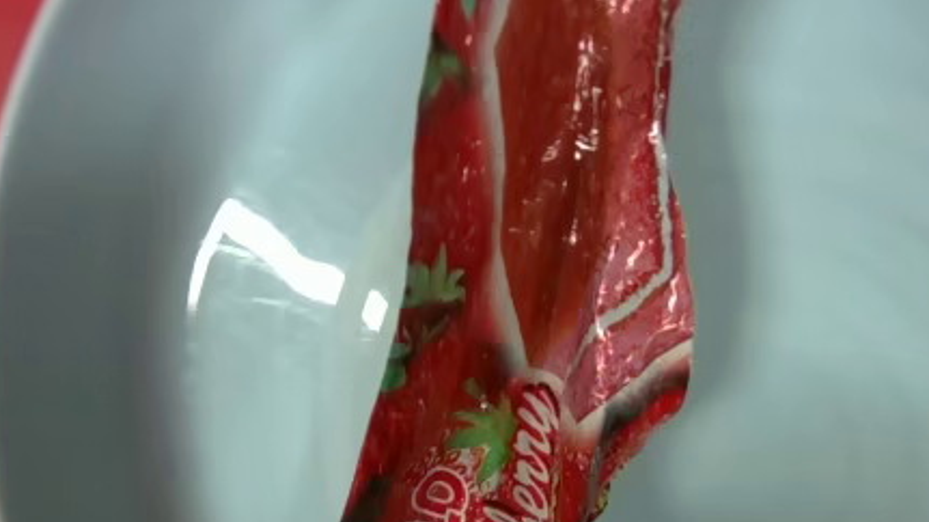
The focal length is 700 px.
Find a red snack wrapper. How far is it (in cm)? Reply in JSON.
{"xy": [542, 318], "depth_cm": 8.2}
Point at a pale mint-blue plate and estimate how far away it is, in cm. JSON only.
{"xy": [906, 318], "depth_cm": 8.4}
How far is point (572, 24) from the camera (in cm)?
7.7
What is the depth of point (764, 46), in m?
0.082
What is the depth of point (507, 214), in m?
0.083
